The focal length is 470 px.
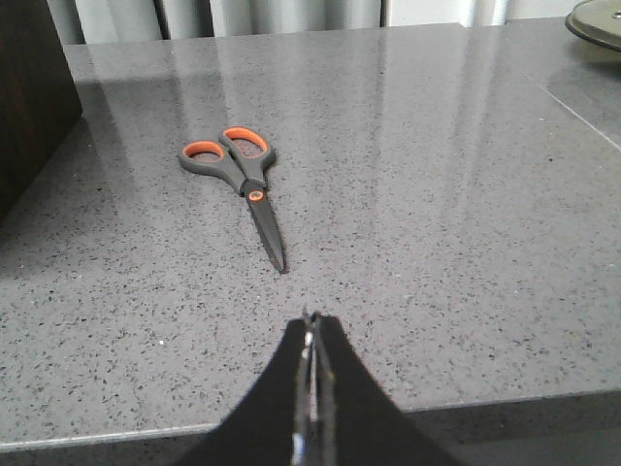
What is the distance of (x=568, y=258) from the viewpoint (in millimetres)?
308

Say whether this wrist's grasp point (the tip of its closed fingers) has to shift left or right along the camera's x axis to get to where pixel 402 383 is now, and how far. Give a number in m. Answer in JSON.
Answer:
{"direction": "right", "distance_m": 0.043}

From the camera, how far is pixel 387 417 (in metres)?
0.072

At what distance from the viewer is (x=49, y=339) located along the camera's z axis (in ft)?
0.872

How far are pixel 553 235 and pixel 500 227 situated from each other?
1.34 inches

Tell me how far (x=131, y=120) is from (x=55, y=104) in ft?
0.236

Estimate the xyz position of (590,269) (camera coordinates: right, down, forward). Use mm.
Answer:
(172, 29, 299)

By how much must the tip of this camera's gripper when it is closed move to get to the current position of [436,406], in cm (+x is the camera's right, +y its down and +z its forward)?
(5.7, 5.6, 11.1)

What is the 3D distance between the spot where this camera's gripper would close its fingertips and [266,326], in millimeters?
156

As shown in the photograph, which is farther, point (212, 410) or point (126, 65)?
point (126, 65)

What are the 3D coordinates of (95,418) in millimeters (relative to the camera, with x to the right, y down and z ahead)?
(-103, 93, 227)

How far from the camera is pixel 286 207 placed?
1.188ft

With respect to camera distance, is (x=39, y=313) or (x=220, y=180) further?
(x=220, y=180)

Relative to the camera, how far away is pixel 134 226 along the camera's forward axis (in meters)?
0.346

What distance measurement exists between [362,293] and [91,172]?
26.5 centimetres

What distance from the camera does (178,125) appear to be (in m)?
0.481

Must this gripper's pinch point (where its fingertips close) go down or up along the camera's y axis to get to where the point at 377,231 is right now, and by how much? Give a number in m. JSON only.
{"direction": "up", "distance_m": 0.026}

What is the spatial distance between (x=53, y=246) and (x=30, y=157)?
0.343ft

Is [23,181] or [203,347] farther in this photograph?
[23,181]

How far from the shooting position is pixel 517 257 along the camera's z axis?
309 millimetres

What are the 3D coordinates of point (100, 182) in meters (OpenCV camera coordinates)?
(-0.177, -0.034, 0.396)

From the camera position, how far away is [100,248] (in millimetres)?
328

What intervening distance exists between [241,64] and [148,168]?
0.867 feet

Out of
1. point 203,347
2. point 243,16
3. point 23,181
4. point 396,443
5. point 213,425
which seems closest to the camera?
point 396,443

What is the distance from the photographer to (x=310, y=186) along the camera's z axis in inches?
15.10

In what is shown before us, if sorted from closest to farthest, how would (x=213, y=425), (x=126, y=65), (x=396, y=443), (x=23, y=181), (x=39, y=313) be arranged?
1. (x=396, y=443)
2. (x=213, y=425)
3. (x=39, y=313)
4. (x=23, y=181)
5. (x=126, y=65)

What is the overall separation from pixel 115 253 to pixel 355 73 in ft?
1.252
